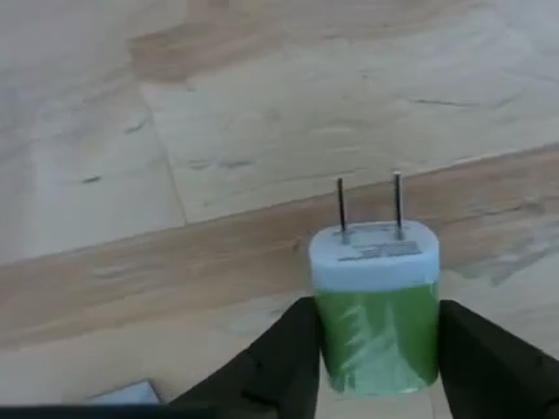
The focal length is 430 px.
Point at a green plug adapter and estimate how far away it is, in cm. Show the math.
Location: (375, 313)
Endpoints: (313, 291), (439, 279)
Size in pixels = sqrt((439 - 313)^2 + (291 - 279)^2) = 127 px
True size ≈ 2.8 cm
Depth = focal length * true size / size in pixels = 430 * 2.8 / 127 = 9.5 cm
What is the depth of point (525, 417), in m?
0.064
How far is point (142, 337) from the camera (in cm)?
12.9
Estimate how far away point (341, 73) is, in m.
0.107
